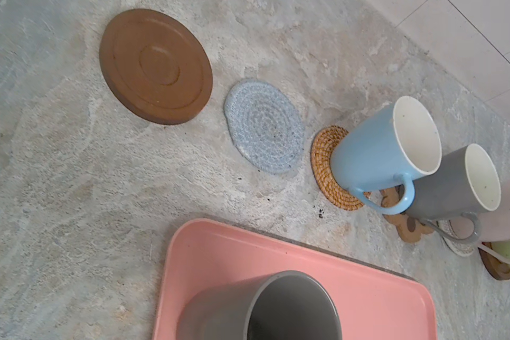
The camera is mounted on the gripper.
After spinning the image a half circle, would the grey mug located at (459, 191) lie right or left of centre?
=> left
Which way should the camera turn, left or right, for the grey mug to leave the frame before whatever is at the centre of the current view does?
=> left
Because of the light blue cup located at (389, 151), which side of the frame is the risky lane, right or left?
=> right
